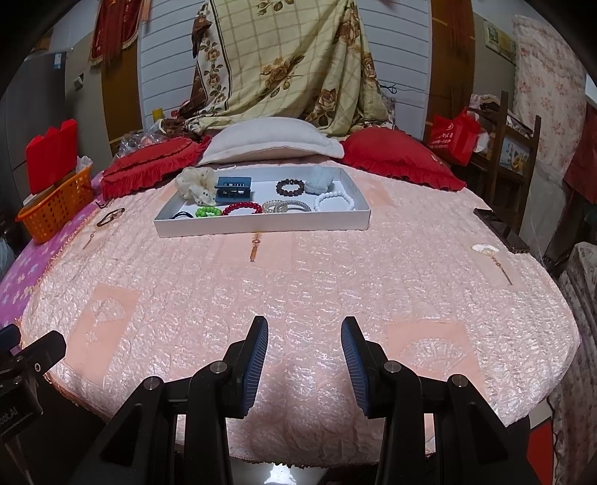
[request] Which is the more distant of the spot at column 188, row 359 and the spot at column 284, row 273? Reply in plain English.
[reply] The spot at column 284, row 273 lies farther out.
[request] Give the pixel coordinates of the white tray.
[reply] column 261, row 226
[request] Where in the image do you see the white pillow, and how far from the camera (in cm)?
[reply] column 272, row 140, 54.1cm
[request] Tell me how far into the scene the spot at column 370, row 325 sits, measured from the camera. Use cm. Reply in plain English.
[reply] It's about 21.2cm away.
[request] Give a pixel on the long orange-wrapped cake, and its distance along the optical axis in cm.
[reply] I can't find the long orange-wrapped cake in this picture.
